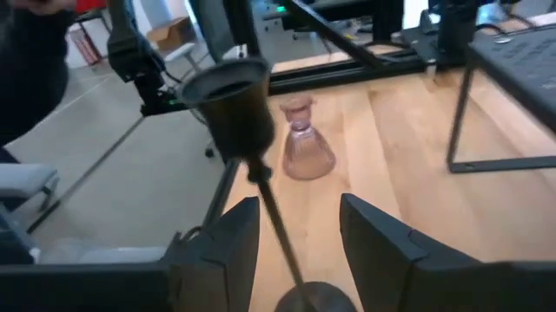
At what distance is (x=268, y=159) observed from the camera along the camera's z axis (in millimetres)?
400

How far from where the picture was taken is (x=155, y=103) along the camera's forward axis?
2.006ft

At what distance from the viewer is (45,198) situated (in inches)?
75.65

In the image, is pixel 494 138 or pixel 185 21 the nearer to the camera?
pixel 494 138

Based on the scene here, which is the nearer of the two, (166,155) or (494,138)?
(494,138)

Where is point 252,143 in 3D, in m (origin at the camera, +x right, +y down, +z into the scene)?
(-0.008, -0.005, 0.095)

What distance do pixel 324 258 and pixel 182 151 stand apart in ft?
6.356

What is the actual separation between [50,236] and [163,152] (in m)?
0.836

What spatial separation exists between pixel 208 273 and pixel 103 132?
3.052 metres

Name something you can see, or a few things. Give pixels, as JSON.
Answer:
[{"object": "stem", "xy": [274, 216]}]

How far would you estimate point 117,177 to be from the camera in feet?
6.460

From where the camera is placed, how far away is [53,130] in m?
2.951

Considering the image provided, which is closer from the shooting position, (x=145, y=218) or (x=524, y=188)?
(x=524, y=188)

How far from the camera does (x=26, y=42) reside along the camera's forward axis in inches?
16.45

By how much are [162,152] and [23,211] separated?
0.968 meters

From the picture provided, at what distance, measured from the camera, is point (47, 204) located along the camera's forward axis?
1870 millimetres

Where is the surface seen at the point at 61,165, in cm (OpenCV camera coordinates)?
(-173.9, 6.5, 225.3)

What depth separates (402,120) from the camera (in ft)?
1.316
